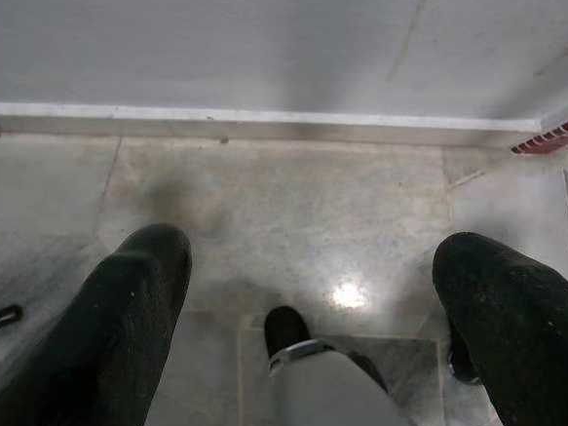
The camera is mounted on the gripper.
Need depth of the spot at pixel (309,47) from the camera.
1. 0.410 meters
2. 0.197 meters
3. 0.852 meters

1

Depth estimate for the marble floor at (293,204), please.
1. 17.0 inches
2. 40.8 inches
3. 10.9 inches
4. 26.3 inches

4

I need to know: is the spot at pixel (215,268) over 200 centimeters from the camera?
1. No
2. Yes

1

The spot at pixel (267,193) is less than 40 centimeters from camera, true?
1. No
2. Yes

1

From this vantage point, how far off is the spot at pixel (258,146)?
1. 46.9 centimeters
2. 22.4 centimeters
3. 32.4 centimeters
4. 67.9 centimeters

4

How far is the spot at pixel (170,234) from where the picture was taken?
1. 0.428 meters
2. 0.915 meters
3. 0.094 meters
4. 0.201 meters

3

